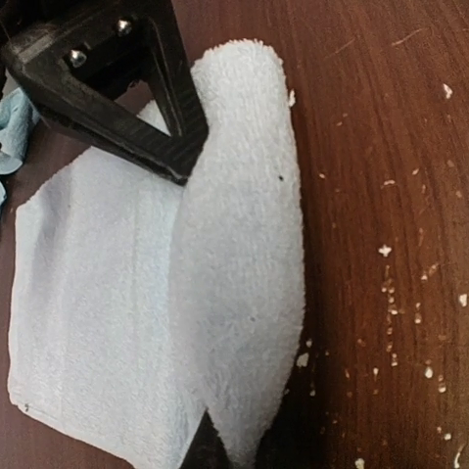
For the fingers to line up with the towel located at <158, 298>, the hand should shift 0.035 metres left.
The axial distance from the jaws to the towel located at <158, 298> is 0.045 metres.
Going by the hand-eye camera, the hand must shift toward the towel located at <158, 298> up.
